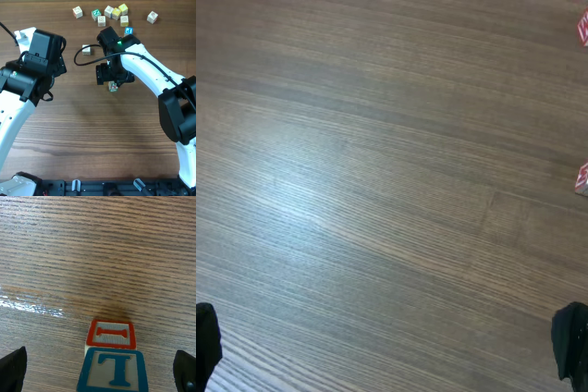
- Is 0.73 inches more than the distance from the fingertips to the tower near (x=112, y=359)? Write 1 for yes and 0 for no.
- 1
